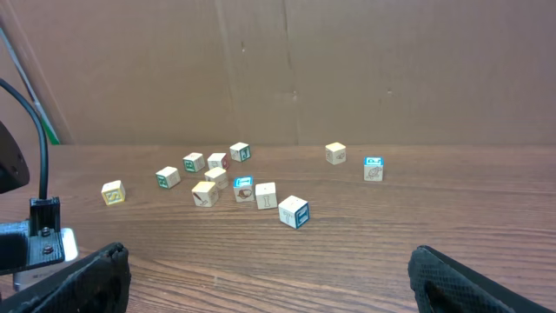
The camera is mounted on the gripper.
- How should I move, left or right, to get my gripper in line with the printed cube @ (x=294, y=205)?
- right
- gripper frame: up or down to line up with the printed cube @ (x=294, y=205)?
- down
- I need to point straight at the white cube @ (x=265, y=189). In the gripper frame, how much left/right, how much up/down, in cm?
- 1.8 cm to the left, 15.9 cm down
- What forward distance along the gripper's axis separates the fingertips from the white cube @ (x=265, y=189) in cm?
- 30.4 cm
